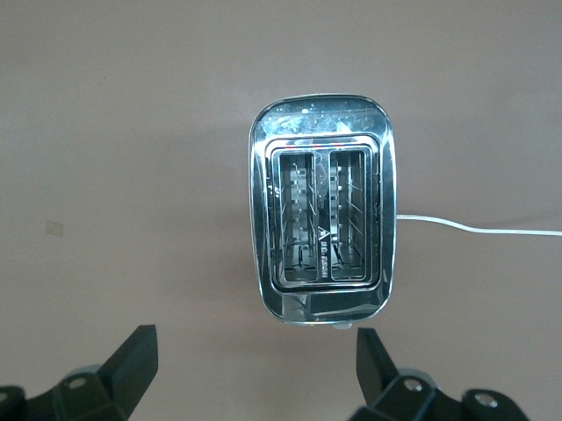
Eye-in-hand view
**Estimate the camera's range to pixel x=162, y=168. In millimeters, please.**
Roughly 539 millimeters from the viewpoint.

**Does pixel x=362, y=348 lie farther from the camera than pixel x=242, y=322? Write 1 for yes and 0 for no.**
0

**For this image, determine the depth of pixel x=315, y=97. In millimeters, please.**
Its depth is about 348 millimeters.

